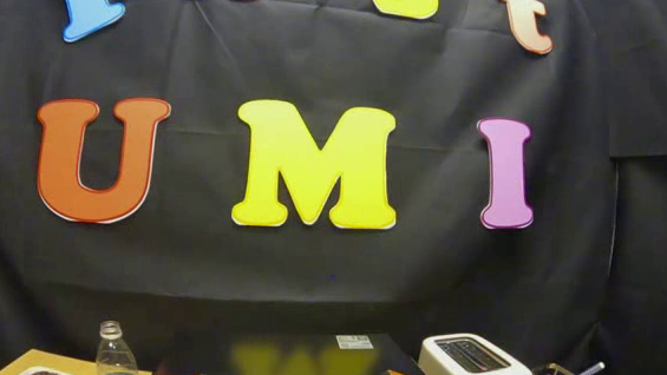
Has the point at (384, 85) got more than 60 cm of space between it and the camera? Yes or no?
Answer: Yes.
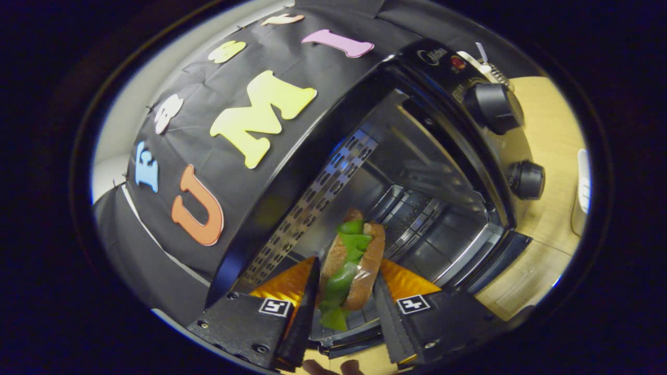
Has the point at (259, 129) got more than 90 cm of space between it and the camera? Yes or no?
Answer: No.
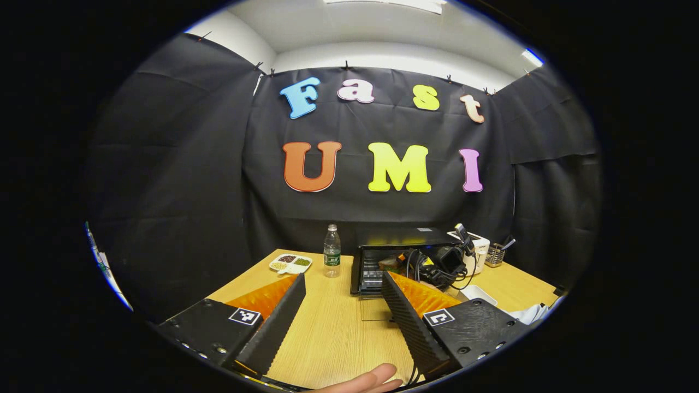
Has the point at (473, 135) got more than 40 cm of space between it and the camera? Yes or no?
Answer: Yes.
